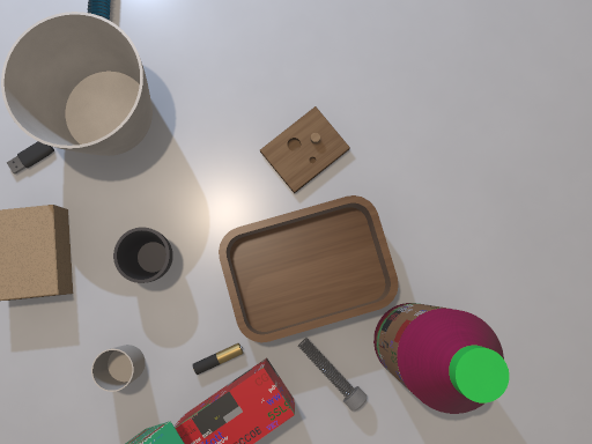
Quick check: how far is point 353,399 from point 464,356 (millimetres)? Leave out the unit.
184
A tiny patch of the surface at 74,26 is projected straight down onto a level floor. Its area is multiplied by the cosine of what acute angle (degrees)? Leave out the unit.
82
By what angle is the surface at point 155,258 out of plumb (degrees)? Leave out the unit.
90
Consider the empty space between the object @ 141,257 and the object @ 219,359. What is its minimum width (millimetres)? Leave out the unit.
80
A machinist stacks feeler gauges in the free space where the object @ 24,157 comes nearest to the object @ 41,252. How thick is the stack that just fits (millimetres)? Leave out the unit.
37
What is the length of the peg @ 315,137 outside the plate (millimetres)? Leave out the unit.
9
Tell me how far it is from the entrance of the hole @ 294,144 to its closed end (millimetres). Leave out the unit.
7
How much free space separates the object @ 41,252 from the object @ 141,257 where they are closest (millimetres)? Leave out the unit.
51
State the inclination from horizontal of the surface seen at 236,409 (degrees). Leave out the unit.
0
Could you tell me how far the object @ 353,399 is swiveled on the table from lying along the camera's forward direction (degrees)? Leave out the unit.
46
